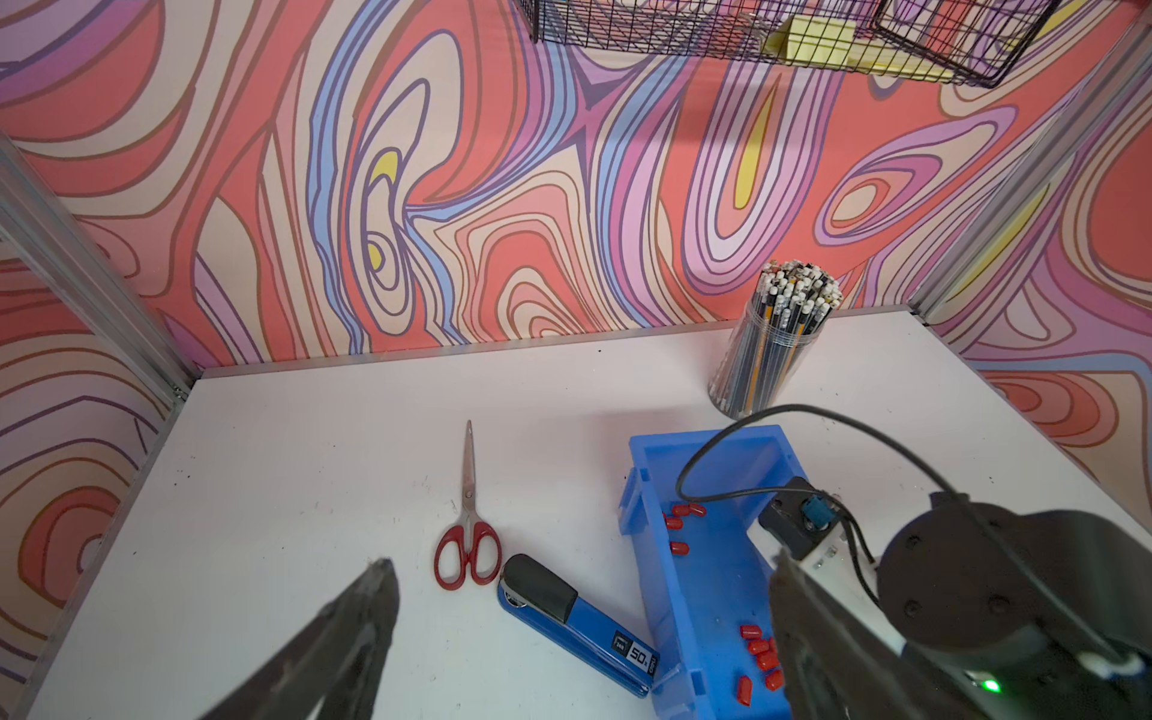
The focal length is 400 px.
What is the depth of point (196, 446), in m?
0.449
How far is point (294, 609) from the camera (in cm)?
35.6
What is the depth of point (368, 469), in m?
0.448
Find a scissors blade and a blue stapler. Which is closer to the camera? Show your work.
Scissors blade: at (470, 448), depth ≈ 47.4 cm
Blue stapler: at (537, 596), depth ≈ 32.8 cm
Depths: 32.8 < 47.4
Closer: blue stapler
